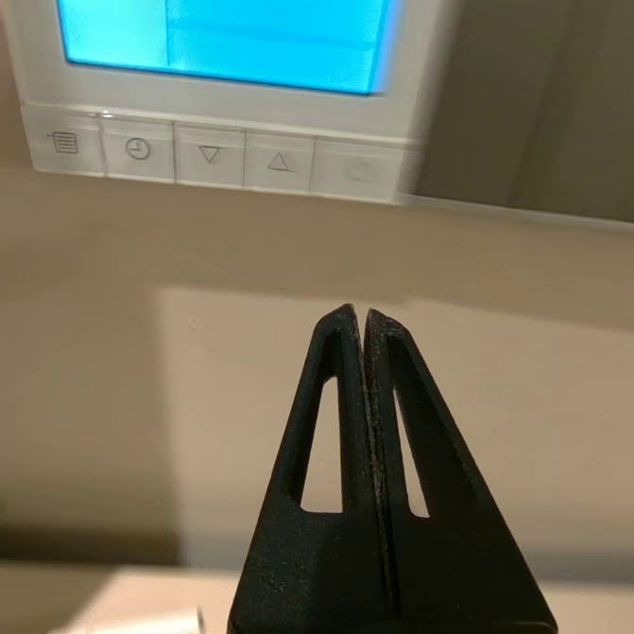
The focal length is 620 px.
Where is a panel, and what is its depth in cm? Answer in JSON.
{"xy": [219, 99], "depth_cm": 12.9}
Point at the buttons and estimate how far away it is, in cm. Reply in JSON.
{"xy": [210, 155], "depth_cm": 13.7}
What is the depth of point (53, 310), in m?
0.19
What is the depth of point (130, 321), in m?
0.19
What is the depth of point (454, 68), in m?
0.13
